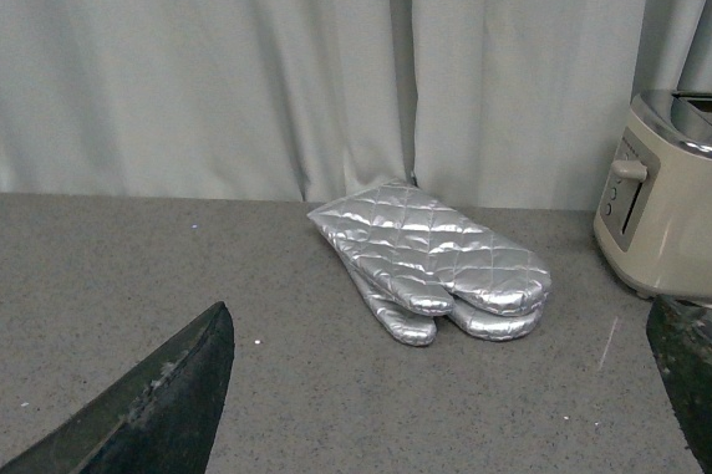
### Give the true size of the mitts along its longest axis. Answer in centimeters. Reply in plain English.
The object referred to as the mitts is roughly 28.1cm long.

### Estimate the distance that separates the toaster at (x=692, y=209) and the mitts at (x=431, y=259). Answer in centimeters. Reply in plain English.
The direct distance between the toaster and the mitts works out to 25.5cm.

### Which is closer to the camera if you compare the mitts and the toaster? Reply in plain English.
Between the mitts and the toaster, the one that comes first in depth is the toaster.

